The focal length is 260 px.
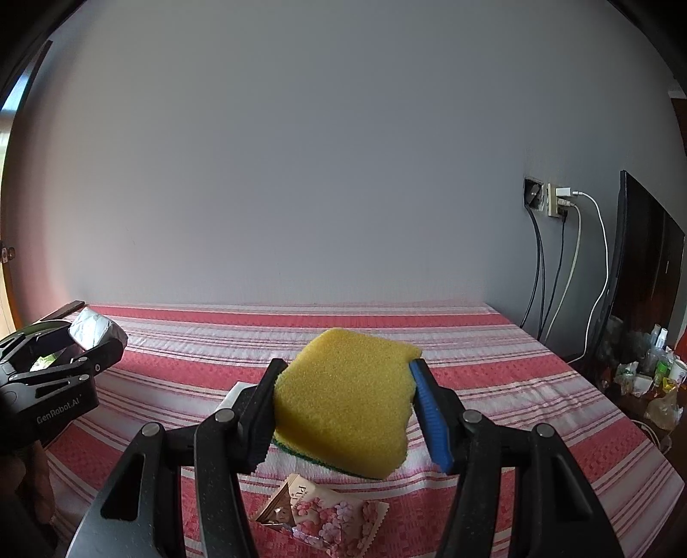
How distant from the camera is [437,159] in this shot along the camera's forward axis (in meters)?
0.447

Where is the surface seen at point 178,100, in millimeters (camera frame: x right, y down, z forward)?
(-351, -408, 351)

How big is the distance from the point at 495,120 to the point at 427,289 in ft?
1.382

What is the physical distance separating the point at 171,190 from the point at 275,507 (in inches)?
21.64

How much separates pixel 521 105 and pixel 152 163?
848 mm

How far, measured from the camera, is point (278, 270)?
48.9 cm

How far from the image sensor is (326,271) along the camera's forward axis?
498mm

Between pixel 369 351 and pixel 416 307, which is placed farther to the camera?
pixel 416 307

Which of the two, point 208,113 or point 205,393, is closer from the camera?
point 205,393

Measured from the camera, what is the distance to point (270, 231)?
0.465 metres

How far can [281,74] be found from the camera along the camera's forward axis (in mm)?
363

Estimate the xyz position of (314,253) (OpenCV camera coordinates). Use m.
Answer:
(-0.062, -0.079, 0.485)

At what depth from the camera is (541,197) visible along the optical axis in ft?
1.593

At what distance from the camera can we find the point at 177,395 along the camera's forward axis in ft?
0.747

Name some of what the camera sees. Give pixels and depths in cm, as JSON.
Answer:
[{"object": "yellow sponge", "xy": [343, 399], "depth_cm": 9.4}, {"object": "wall socket", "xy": [554, 201], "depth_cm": 48.5}, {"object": "pink floral sachet", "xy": [326, 515], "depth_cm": 10.6}]

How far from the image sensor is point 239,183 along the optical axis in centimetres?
43.0

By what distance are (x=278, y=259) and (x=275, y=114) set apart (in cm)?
28.0

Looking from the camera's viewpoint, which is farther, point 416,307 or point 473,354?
point 416,307
